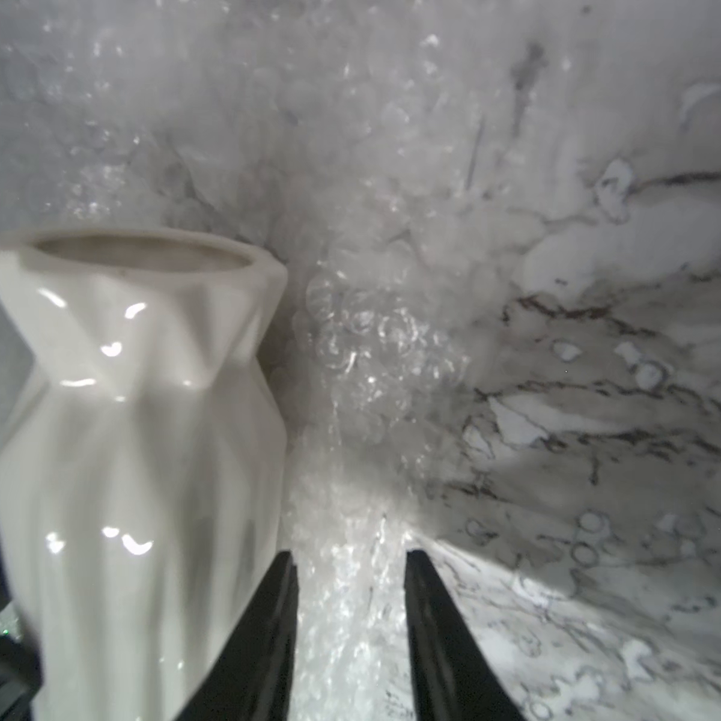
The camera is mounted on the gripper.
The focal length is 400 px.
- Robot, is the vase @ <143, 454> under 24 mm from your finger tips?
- no
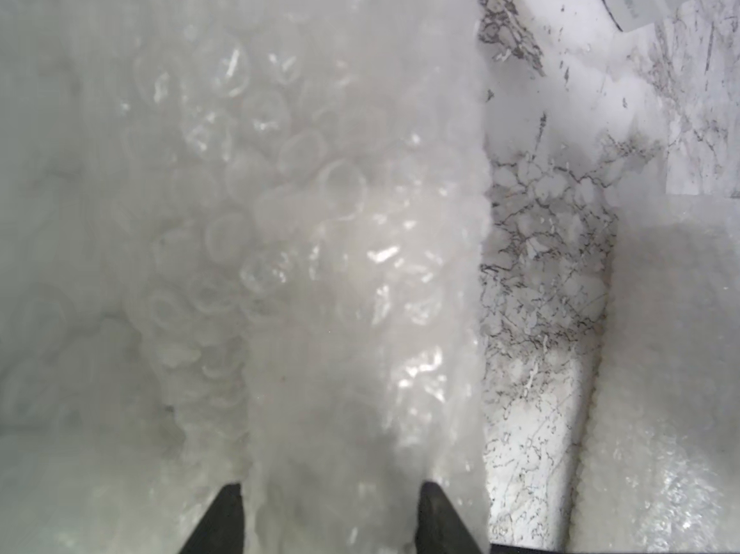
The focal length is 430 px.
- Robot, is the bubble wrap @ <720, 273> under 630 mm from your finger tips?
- yes
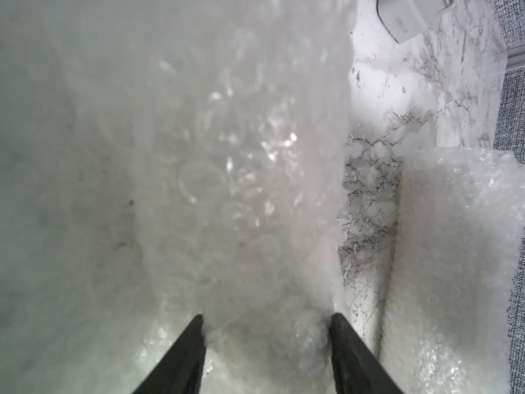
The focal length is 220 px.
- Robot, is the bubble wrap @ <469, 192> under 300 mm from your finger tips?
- yes
